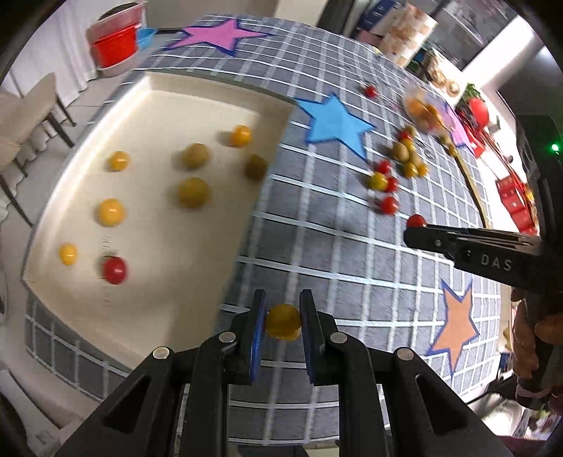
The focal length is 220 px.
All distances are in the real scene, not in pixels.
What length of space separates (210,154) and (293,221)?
0.11m

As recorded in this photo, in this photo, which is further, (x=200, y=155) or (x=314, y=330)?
(x=200, y=155)

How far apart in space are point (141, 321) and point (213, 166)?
15.6 cm

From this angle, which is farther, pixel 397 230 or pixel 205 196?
pixel 397 230

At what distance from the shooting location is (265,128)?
8.68 inches

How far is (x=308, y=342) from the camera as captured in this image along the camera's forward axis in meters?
0.07

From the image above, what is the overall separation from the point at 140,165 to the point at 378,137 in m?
0.30

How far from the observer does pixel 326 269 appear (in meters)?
0.20

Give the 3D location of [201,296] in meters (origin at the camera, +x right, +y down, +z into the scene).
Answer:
(-0.066, 0.046, 0.162)

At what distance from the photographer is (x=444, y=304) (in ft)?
0.73

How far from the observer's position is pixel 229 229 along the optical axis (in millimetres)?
181

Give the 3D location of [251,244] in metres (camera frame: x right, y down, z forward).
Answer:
(-0.027, 0.005, 0.185)

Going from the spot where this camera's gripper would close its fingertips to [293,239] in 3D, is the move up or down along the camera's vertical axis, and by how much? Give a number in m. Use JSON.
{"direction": "up", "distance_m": 0.034}

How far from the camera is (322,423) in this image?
5.98 inches

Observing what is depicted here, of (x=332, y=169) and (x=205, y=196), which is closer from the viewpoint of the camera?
(x=205, y=196)

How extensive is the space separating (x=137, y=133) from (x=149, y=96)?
0.239 ft

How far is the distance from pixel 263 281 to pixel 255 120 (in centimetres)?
17.7

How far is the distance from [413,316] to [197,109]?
0.35m

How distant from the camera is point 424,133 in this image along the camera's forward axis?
12.49 inches

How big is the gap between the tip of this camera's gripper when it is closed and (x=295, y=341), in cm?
6.8

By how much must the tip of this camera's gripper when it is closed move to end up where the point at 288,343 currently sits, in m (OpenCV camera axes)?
(0.004, 0.054, 0.039)

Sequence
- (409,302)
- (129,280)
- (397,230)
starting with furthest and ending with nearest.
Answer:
(397,230)
(409,302)
(129,280)

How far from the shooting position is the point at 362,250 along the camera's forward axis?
0.21m

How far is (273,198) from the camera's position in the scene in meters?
0.20

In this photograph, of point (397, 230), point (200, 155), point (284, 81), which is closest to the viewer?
point (200, 155)

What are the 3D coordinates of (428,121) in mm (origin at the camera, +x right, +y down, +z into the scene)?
(259, -212, 281)

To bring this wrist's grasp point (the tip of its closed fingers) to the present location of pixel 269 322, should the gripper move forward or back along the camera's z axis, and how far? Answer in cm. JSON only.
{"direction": "back", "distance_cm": 2.0}
